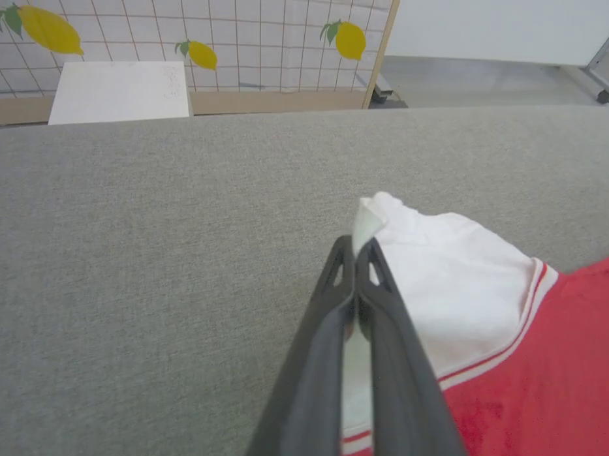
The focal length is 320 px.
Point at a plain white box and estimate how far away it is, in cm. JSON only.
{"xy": [111, 92], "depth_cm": 57.7}
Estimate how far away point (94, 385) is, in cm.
14.2
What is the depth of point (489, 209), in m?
0.267
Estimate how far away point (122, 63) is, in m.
0.629
